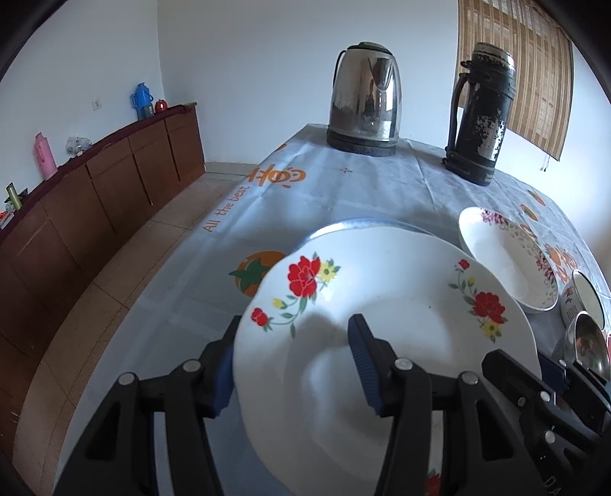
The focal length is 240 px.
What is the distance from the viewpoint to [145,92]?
1.34 metres

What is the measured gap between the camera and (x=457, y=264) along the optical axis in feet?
0.46

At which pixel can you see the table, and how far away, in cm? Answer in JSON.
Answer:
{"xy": [382, 183], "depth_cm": 33.0}

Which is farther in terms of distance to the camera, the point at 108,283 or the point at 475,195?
the point at 108,283

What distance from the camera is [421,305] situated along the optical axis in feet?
0.46

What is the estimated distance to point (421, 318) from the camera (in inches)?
5.31

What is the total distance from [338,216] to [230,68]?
77.47 inches

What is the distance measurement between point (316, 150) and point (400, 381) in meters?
0.44

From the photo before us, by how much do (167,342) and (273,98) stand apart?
190.3cm

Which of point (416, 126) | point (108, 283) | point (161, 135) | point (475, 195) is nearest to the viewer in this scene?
point (475, 195)

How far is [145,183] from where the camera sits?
148.2 centimetres

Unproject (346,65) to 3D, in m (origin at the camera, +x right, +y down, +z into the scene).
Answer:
(0.091, -0.378, 0.326)

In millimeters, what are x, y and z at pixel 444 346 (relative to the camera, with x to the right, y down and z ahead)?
(92, 54, 120)

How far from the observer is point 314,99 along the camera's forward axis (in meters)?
1.43

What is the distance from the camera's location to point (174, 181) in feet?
5.93

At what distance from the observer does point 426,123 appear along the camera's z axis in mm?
1268

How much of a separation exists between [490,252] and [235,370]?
31.6cm

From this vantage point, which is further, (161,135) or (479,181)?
(161,135)
